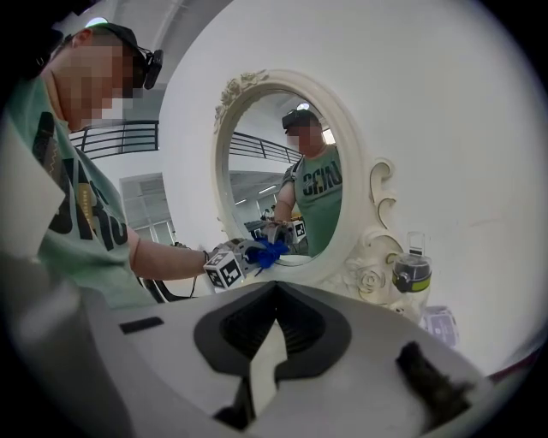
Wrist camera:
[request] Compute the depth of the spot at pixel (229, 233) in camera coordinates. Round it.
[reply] 0.50m
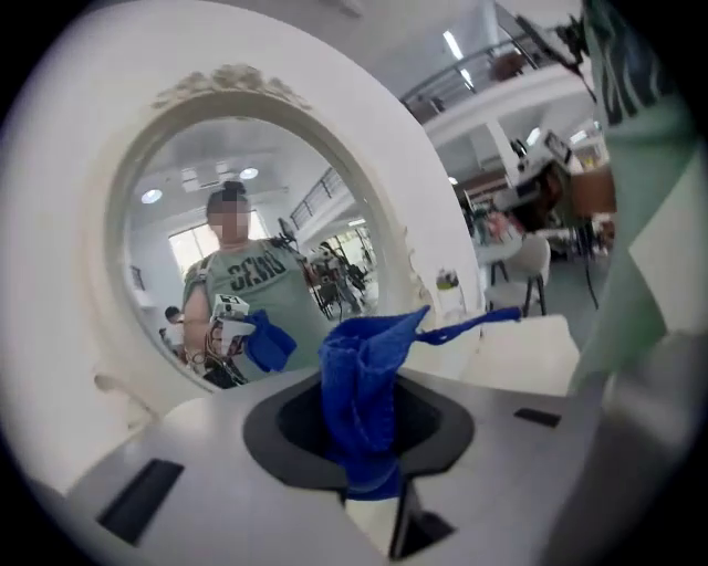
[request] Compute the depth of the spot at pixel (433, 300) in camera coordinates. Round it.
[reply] 0.46m
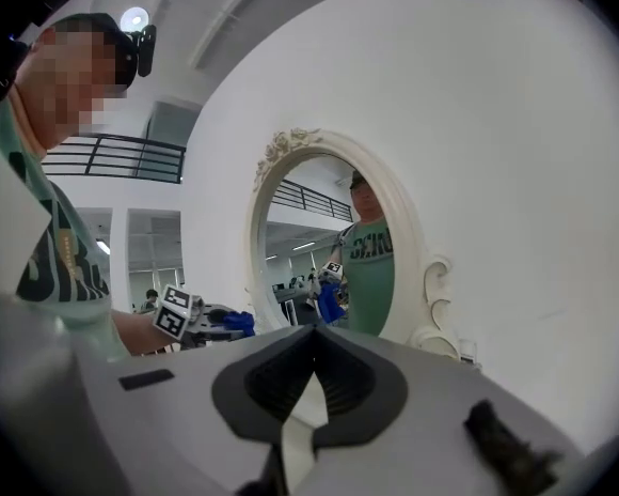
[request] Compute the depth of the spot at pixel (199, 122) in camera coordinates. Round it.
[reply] 1.58m
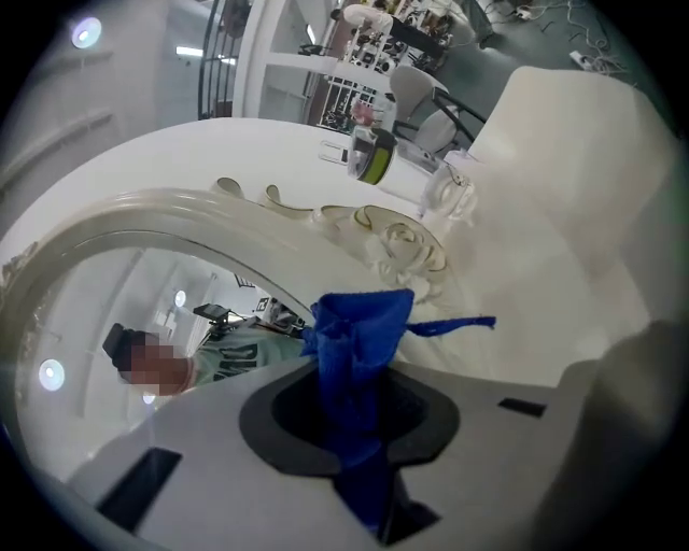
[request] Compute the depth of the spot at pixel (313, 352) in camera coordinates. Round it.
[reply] 0.10m
